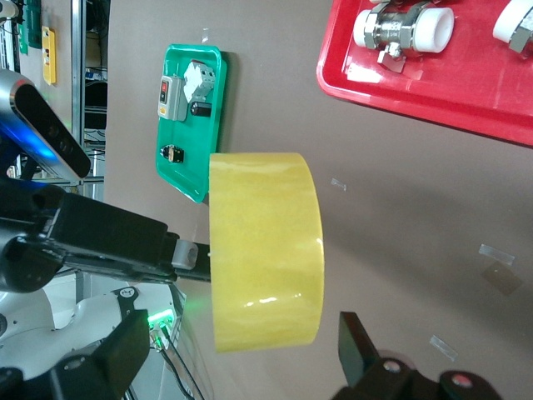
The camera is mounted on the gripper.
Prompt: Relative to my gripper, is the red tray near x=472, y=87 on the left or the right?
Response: Right, no doubt.

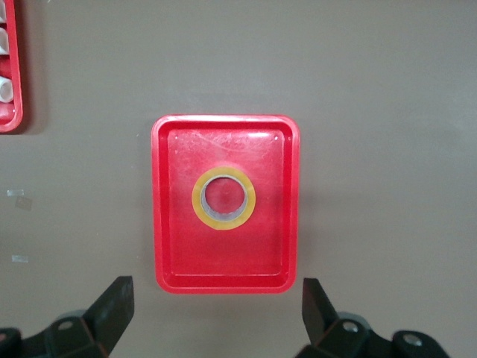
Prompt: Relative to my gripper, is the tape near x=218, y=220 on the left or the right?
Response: Left, no doubt.

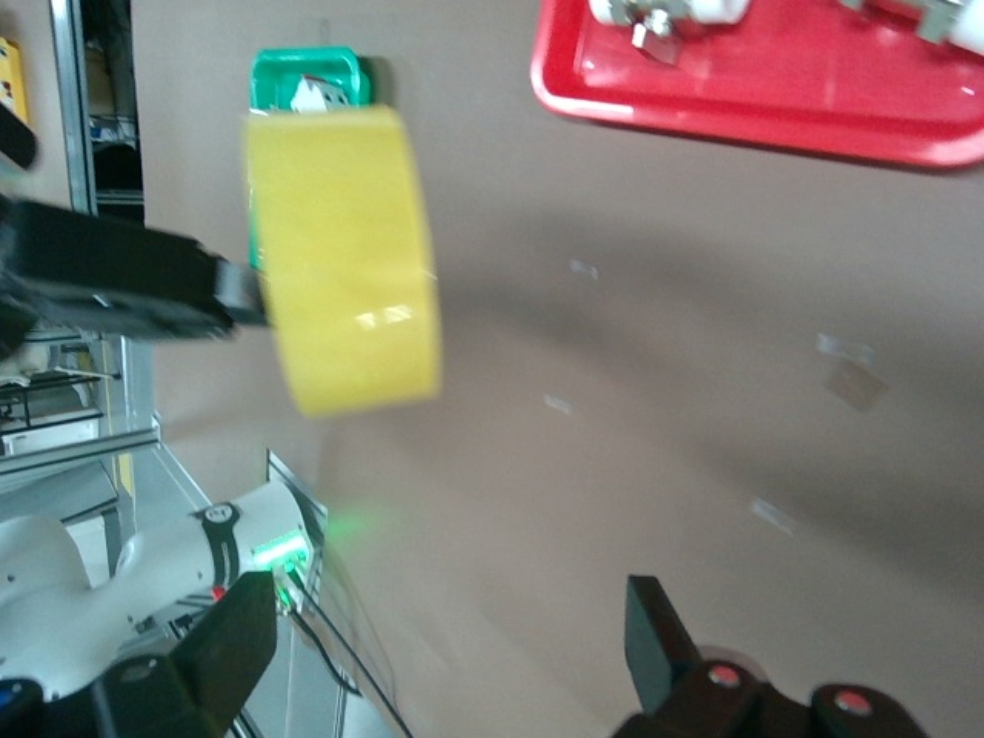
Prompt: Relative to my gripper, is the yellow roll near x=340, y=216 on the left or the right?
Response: Left, no doubt.

